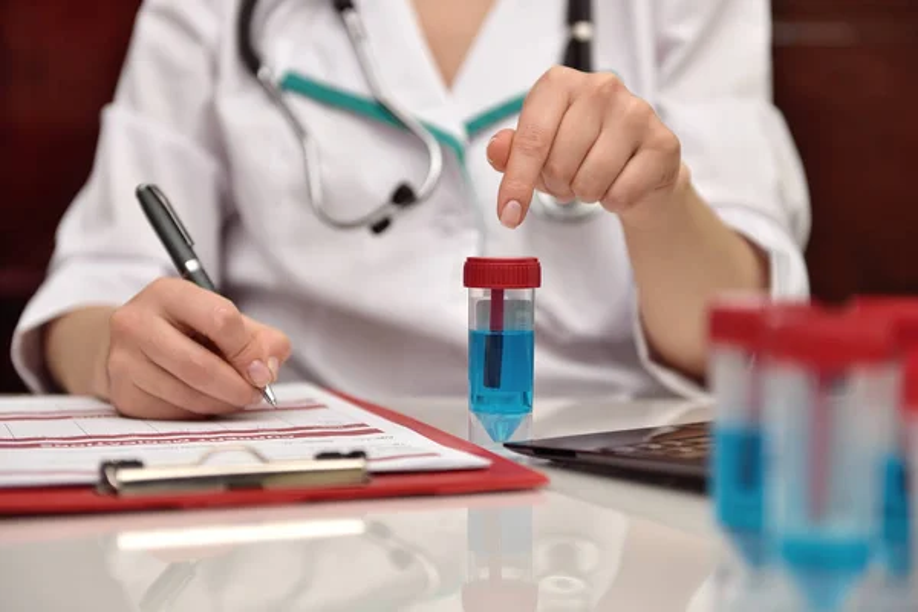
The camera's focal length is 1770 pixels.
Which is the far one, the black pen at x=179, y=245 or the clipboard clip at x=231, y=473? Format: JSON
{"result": "black pen"}
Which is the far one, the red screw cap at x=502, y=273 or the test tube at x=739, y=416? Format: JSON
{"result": "red screw cap"}
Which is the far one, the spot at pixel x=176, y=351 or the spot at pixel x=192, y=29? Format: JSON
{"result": "spot at pixel x=192, y=29"}
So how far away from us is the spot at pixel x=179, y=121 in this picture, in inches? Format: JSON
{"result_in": 46.7}
